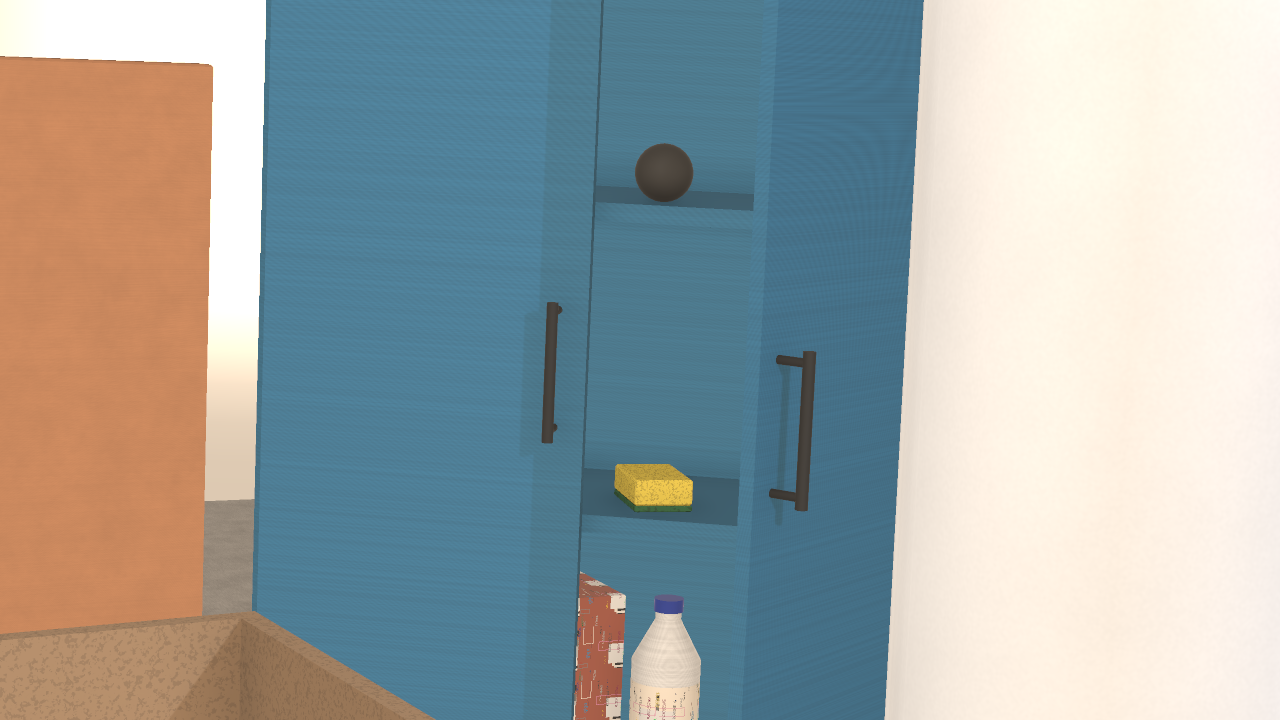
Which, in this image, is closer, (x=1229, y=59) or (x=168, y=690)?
(x=1229, y=59)

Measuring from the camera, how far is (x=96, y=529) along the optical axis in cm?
400.4

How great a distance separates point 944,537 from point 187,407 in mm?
3760

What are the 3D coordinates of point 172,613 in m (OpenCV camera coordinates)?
(-0.791, 0.429, 4.080)

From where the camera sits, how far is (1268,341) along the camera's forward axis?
34.8 centimetres

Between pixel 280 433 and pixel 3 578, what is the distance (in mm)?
1755

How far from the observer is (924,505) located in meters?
0.372

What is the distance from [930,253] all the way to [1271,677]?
0.265ft

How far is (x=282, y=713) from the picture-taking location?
0.910 metres

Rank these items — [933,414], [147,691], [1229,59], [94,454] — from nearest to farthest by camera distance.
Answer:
[1229,59] < [933,414] < [147,691] < [94,454]

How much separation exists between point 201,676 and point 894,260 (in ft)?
4.286

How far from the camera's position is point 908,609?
37.8 cm

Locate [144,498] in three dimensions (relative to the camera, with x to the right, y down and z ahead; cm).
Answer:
(-82.8, 23.1, 403.1)

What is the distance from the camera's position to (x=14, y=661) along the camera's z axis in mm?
898

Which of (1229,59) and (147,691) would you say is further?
(147,691)

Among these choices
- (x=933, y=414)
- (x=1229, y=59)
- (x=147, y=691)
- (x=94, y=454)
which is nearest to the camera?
(x=1229, y=59)

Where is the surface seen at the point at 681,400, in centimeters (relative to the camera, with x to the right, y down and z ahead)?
(4.4, 4.3, 256.2)

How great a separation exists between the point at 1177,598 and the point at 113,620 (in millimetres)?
3832

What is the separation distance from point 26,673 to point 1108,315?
0.641 m

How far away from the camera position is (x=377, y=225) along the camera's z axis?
2.321 meters

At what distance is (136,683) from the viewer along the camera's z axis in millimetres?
924

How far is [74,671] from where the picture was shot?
0.910m

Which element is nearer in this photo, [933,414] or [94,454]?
[933,414]
